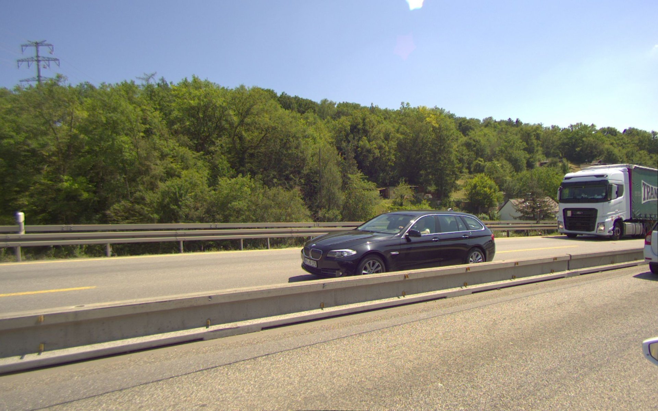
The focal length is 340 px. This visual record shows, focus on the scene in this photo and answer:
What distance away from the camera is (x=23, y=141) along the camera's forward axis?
45118mm

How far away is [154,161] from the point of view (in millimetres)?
46848

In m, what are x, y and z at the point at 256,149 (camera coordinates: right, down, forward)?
(-14.95, -11.16, 66.87)

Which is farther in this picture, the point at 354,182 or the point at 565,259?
the point at 354,182

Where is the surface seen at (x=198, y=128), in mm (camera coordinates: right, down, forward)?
(-23518, -13567, 59861)

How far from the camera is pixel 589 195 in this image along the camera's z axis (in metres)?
19.1

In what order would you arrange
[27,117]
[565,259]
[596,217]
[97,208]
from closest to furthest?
[565,259] < [596,217] < [27,117] < [97,208]

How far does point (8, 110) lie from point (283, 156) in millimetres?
36931

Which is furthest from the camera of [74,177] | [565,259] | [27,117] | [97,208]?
[97,208]

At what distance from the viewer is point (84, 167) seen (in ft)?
155

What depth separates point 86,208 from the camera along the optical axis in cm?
4888

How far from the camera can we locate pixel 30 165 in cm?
4635

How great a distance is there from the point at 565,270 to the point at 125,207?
5046cm

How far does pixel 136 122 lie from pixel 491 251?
1930 inches

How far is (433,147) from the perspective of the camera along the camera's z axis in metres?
79.7

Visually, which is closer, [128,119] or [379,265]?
[379,265]

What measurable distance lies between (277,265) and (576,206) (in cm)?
1874

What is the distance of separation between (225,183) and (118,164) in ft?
47.9

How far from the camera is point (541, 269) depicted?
7.61 metres

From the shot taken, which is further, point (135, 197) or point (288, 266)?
point (135, 197)

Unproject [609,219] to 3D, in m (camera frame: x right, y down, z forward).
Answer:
(15.19, 0.61, 18.41)

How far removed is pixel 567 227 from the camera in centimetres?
1999

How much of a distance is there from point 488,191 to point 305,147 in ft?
143
